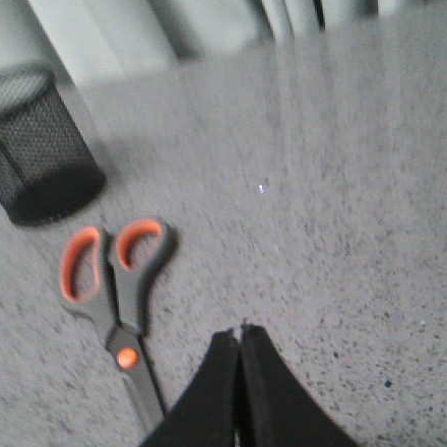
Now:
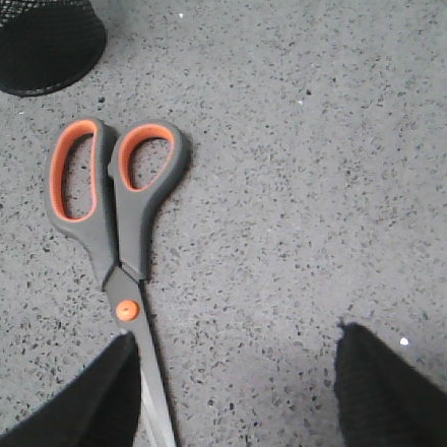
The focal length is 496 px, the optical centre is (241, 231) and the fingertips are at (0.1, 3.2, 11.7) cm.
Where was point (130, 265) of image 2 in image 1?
[128, 323]
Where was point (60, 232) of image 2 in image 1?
[69, 313]
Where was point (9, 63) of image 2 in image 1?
[27, 206]
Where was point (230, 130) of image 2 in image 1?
[206, 216]
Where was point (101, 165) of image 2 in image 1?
[102, 257]
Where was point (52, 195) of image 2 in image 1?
[62, 286]
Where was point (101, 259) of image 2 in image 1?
[103, 324]
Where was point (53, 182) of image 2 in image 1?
[63, 277]
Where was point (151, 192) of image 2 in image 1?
[144, 267]
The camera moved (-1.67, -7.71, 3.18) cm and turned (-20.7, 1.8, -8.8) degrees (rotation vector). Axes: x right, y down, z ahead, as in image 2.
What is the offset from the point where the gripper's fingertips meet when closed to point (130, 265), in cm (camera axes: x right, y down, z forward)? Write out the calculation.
Same point in image 1: (128, 323)
Lens distortion: small
With the camera's turn undone = (128, 323) rotated by (20.7, -1.8, 8.8) degrees = (112, 123)
Disparity in y = 123 - 265 = -142 px
Pixels from centre = 123 - 231 = -108 px
Depth = (focal length × move down - pixels from centre × move ahead) / disparity = (496 × (-7.71) - (-108) × 3.18) / (-142) = (-3824.16 - (-343.44)) / (-142) = -3480.72 / (-142) = 24.5 cm
Right of the camera = (x - centre x) × depth / focal length = (130 - 241) × 24.5 / 496 = -5.5 cm
Down from the camera = (y - centre y) × depth / focal length = (265 - 231) × 24.5 / 496 = 1.7 cm
From the fingertips = (right, down, depth) - fingertips = (-5.5, 1.7, 24.5) - (0.1, 3.2, 11.7) = (-5.6, -1.5, 12.8) cm
Between the fingers? no
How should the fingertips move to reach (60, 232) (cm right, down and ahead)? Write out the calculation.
Same point in image 1: (69, 313)
Lens distortion: small
With the camera's turn undone = (69, 313) rotated by (20.7, -1.8, 8.8) degrees = (52, 103)
Disparity in y = 103 - 232 = -129 px
Pixels from centre = 103 - 231 = -128 px
Depth = (focal length × move down - pixels from centre × move ahead) / disparity = (496 × (-7.71) - (-128) × 3.18) / (-129) = (-3824.16 - (-407.04)) / (-129) = -3417.12 / (-129) = 26.5 cm
Right of the camera = (x - centre x) × depth / focal length = (60 - 241) × 26.5 / 496 = -9.7 cm
Down from the camera = (y - centre y) × depth / focal length = (232 - 231) × 26.5 / 496 = 0.1 cm
From the fingertips = (right, down, depth) - fingertips = (-9.7, 0.1, 26.5) - (0.1, 3.2, 11.7) = (-9.8, -3.1, 14.8) cm
Between the fingers? no
